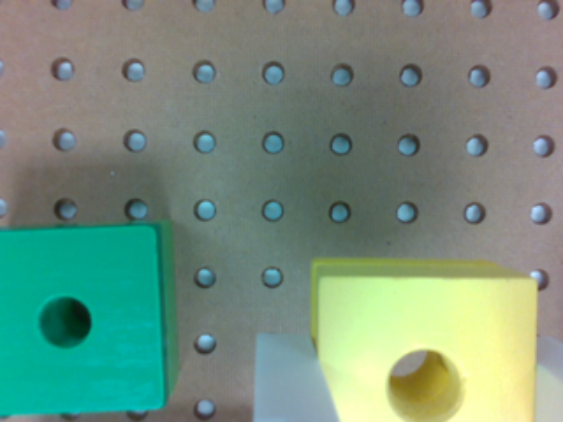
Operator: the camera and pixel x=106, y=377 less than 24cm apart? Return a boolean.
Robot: true
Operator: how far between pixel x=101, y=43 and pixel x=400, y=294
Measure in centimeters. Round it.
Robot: ~14cm
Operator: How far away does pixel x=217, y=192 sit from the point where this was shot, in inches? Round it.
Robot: ~8in
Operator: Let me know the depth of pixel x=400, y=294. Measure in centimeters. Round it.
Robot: ~12cm
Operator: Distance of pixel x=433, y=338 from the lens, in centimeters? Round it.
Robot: ~12cm
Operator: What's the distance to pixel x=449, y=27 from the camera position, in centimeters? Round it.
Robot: ~20cm
